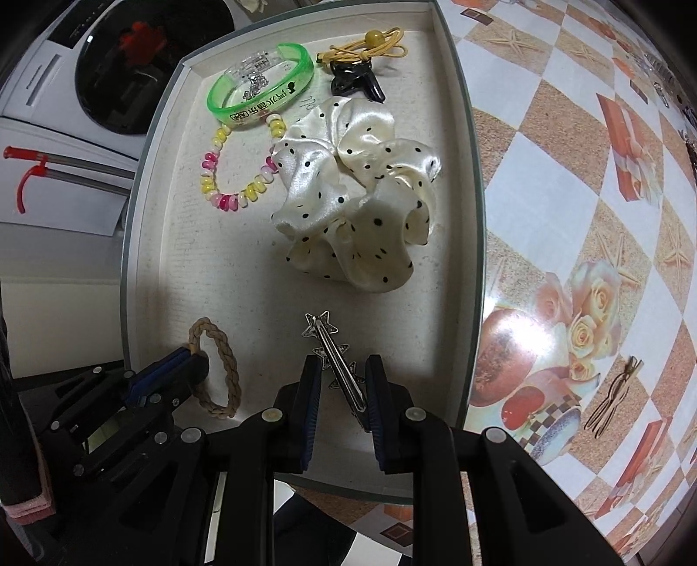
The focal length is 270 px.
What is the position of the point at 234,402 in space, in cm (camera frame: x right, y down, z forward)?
(-6.8, 6.7, 15.0)

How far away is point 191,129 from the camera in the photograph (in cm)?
16.2

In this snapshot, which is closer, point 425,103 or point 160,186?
point 425,103

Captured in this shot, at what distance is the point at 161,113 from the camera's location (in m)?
0.138

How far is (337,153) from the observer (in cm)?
10.6

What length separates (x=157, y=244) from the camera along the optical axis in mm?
166

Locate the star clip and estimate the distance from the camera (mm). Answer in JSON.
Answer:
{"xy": [336, 362], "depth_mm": 129}

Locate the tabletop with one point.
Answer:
[566, 174]

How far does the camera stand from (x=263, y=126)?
13.9cm

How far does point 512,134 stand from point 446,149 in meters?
0.047

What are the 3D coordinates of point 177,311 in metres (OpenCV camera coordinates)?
(-0.115, 0.010, 0.163)

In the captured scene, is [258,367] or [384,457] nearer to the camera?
[384,457]

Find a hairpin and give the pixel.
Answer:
[614,396]

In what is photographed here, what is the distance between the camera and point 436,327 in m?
0.118

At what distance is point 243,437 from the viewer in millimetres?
65

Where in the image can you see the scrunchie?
(357, 196)

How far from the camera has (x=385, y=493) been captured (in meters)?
0.099

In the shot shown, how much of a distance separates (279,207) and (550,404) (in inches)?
7.33

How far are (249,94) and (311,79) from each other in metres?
0.048

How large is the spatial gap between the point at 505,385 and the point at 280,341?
0.121 m

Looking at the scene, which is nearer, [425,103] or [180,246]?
[425,103]
